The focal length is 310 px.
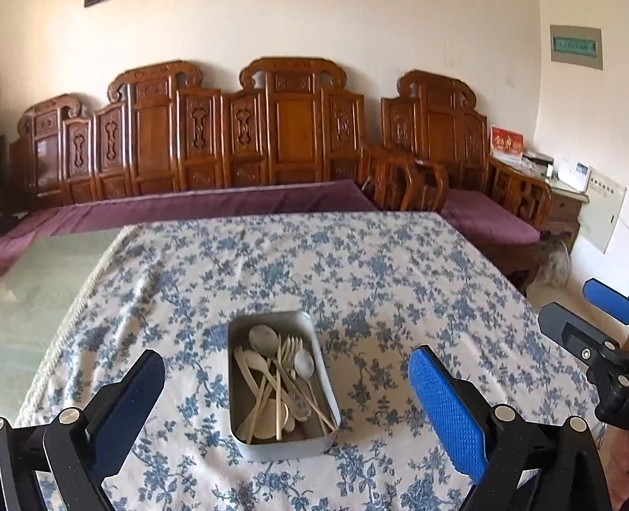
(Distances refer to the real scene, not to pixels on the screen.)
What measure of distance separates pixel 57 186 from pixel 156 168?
2.162 ft

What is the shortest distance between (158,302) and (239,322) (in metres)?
0.204

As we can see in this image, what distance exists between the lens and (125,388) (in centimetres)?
7.7

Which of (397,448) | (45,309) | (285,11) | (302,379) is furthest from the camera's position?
(285,11)

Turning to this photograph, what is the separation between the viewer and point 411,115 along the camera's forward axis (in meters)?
1.457

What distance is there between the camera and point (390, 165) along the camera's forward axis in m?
1.143

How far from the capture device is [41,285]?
1.706 feet

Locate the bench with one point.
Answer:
(488, 217)

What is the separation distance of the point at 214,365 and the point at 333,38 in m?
1.544

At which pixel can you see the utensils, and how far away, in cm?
[283, 384], 38.1 cm

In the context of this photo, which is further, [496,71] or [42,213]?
[496,71]

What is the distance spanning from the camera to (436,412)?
9.0cm

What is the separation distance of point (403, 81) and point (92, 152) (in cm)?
168.5

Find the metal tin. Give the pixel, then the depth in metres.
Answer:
(321,429), 0.337 metres

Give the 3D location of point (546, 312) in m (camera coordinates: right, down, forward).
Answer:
(0.128, 0.030, 0.130)

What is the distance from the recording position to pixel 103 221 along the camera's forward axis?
1.075 meters

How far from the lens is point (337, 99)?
137.4cm

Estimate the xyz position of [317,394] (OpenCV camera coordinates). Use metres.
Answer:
(0.007, 0.189, 0.385)

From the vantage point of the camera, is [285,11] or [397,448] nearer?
[397,448]

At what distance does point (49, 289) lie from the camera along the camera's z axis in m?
0.511
